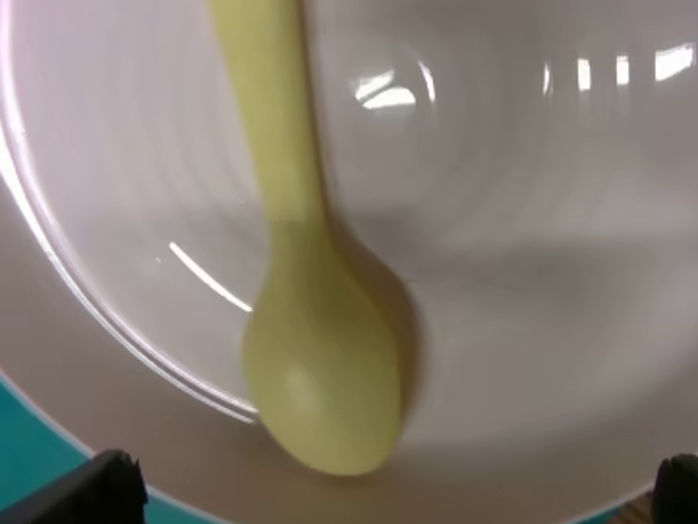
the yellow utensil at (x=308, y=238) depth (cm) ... 13.4
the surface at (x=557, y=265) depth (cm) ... 12.8
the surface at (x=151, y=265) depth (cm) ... 14.5
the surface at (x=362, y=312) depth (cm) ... 13.5
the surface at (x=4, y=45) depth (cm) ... 13.4
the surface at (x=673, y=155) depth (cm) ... 11.6
